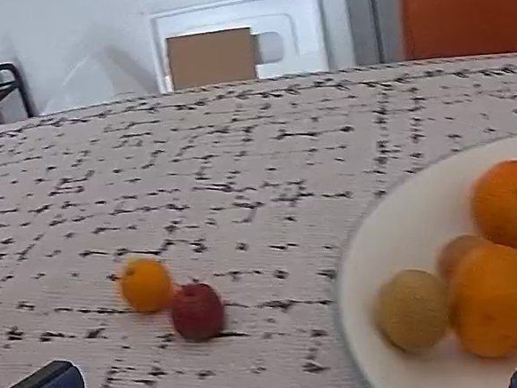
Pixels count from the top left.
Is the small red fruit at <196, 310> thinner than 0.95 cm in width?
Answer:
nope
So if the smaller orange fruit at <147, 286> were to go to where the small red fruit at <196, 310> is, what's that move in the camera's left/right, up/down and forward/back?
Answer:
right: 2.6 cm / down: 0.7 cm / back: 2.2 cm
